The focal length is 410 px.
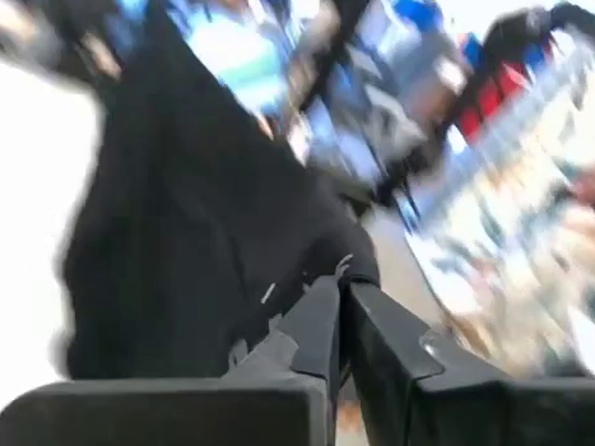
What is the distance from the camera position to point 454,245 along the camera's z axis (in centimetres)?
250.1

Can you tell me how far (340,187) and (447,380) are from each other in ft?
2.508

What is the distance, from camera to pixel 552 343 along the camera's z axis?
74.73 inches

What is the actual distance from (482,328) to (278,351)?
239.7 cm

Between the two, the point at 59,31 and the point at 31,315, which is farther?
the point at 59,31

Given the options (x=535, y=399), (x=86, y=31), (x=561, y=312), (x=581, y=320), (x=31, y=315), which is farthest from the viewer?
(x=561, y=312)

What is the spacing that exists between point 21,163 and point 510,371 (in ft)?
7.254

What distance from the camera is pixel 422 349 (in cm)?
6.6

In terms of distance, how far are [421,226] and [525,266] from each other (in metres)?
0.789

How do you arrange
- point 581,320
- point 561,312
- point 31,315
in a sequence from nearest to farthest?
point 31,315 < point 581,320 < point 561,312

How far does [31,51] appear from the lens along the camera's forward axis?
652mm

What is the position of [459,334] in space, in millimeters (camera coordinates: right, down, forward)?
(875, 603, 2208)

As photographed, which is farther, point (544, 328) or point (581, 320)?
point (544, 328)

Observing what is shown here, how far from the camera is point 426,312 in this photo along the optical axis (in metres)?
2.199

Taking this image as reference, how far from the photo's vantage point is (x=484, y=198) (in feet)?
7.998

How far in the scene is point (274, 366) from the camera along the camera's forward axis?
61 mm

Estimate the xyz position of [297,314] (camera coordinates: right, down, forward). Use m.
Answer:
(0.000, 0.018, 0.081)

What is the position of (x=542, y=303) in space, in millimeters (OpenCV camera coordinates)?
(1195, 395, 1982)

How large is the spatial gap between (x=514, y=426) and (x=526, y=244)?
2417 mm

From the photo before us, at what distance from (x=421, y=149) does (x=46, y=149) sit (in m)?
0.607

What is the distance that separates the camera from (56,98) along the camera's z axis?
62.3cm

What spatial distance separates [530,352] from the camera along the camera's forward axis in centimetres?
196.1

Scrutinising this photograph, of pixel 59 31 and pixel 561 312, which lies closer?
pixel 59 31
